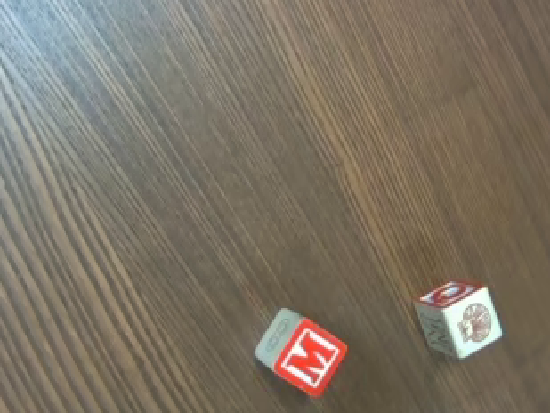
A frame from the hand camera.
the red-faced cube at <301, 353> camera depth: 28.2 cm
grip width for the red-faced cube at <301, 353>: 3.9 cm
